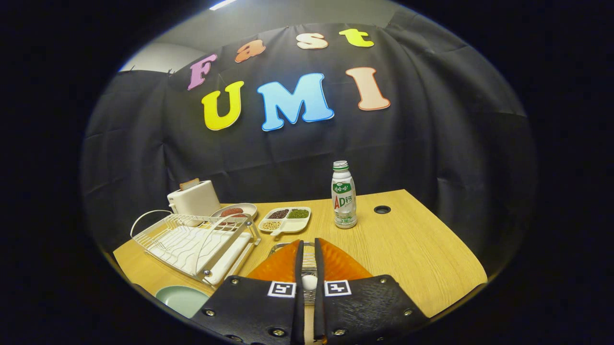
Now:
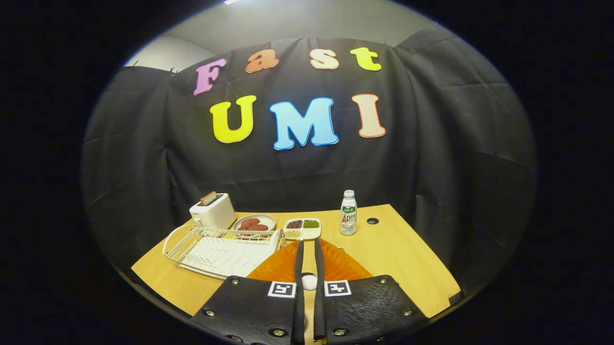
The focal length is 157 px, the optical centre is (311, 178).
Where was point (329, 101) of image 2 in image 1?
[319, 76]
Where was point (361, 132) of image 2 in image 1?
[361, 105]
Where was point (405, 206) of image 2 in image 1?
[426, 192]
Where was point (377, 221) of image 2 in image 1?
[388, 210]
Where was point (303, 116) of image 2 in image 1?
[292, 93]
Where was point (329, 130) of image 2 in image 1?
[322, 104]
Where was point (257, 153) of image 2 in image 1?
[247, 137]
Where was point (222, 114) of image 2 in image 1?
[212, 103]
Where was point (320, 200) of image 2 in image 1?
[317, 187]
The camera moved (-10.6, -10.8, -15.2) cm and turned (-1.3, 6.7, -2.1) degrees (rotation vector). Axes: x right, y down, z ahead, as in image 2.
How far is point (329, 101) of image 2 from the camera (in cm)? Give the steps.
Match in image 1: (319, 76)
Lens distortion: too large to triangulate
Depth ≈ 76.3 cm
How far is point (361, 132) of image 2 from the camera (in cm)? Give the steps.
Match in image 1: (361, 105)
Lens distortion: too large to triangulate
Depth ≈ 80.8 cm
